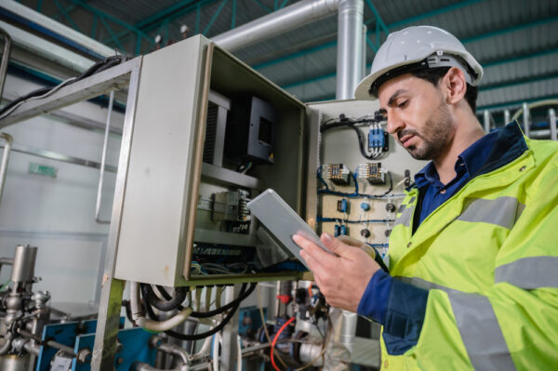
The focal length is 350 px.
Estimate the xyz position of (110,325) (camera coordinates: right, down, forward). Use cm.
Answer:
(-51, 43, 107)

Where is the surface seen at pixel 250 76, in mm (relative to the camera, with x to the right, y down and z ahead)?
(-114, -438, 1407)

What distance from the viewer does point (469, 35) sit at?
4.12 metres

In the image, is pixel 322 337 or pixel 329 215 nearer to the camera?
pixel 329 215

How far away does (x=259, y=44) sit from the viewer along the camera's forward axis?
15.4 ft

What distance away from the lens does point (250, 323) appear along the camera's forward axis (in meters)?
2.29

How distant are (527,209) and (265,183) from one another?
1.26m

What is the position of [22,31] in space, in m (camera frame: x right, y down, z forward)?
(-1.56, -0.94, 2.12)

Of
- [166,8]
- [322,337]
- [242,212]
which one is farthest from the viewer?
[166,8]

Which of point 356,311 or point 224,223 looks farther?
point 224,223

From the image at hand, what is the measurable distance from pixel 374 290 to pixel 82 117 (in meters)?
3.54

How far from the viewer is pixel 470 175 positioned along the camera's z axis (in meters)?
0.75

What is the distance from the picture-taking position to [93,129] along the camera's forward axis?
11.7 feet

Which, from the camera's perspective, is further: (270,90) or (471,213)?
(270,90)

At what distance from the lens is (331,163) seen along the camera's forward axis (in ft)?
5.65

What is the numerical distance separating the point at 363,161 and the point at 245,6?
10.6 feet

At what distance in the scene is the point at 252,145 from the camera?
1.57 meters

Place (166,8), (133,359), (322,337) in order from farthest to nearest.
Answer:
1. (166,8)
2. (322,337)
3. (133,359)

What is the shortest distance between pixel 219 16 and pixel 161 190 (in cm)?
389

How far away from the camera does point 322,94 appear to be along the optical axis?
623 cm

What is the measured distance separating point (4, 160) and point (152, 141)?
1.65 metres

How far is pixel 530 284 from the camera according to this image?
0.52 meters

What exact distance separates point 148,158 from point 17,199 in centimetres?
272
